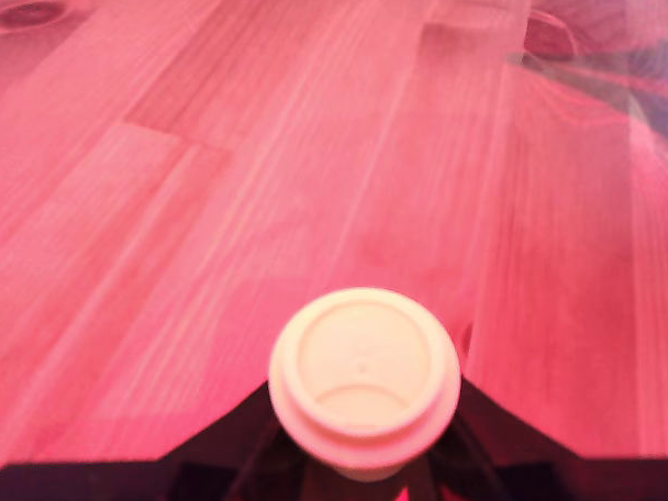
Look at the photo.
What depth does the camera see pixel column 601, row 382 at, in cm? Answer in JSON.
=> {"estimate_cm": 13.9}
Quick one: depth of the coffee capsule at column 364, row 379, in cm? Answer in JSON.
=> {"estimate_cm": 8.7}
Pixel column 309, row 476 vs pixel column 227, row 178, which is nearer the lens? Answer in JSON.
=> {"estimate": "pixel column 309, row 476"}
